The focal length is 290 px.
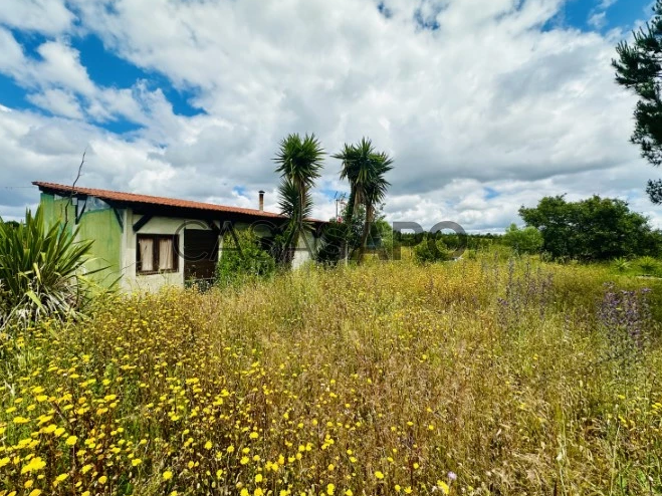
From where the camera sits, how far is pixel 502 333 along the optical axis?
3720 mm

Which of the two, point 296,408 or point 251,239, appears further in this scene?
point 251,239

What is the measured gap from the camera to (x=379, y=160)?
13.8m

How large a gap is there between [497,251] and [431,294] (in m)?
6.15

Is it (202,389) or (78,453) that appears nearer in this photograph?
(78,453)

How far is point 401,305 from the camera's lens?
5281 mm

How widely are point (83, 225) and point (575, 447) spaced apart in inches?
450

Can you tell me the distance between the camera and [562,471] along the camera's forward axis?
1611 mm

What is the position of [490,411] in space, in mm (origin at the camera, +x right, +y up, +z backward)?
(1198, -1232, -2241)

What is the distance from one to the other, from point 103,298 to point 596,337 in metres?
6.85

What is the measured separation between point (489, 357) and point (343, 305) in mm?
2360

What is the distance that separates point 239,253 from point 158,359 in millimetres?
7850

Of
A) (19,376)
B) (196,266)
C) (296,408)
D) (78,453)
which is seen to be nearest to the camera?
(78,453)

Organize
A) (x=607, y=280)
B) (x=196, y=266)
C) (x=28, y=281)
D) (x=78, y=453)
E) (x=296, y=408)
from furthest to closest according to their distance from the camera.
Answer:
(x=196, y=266) → (x=607, y=280) → (x=28, y=281) → (x=296, y=408) → (x=78, y=453)

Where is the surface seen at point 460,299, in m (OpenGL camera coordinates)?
(2.50, -1.01, -5.70)

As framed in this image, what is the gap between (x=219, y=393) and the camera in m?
2.32

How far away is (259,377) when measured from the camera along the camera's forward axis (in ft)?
7.95

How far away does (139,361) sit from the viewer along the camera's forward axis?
2.75m

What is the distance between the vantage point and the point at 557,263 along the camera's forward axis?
11155 mm

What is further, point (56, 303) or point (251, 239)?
point (251, 239)

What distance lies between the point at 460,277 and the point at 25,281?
831 cm

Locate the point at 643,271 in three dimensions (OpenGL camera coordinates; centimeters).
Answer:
(1143, -86, -1099)

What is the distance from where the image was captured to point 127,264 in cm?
770
